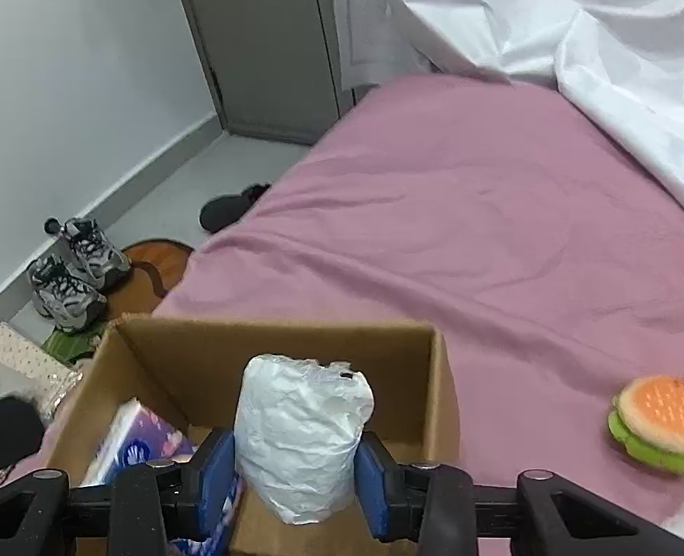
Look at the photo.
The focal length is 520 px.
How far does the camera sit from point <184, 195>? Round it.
54 inches.
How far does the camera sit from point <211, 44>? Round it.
55 inches.
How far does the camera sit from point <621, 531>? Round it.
3 inches.
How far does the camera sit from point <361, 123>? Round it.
20 inches.
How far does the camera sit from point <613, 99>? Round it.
18 inches.
